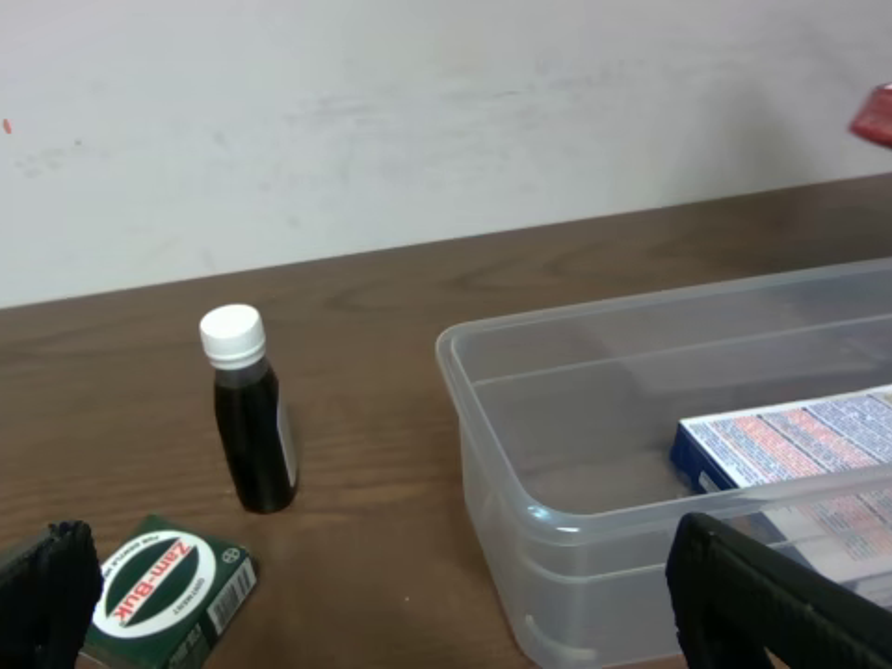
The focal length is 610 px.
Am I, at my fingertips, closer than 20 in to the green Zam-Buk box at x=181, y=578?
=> yes
